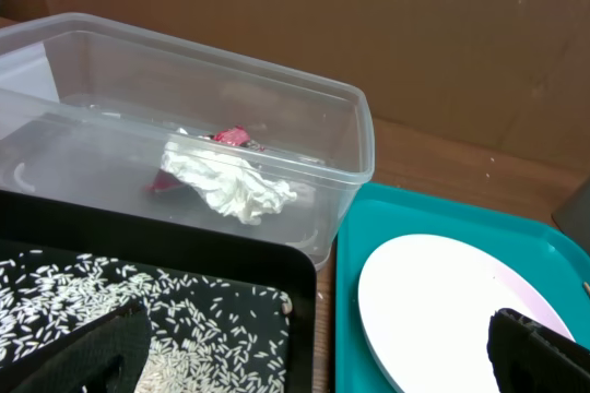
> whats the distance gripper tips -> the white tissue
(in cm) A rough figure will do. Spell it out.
Nineteen centimetres
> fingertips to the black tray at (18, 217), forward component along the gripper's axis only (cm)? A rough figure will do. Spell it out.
Fourteen centimetres
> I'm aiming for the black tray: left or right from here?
Left
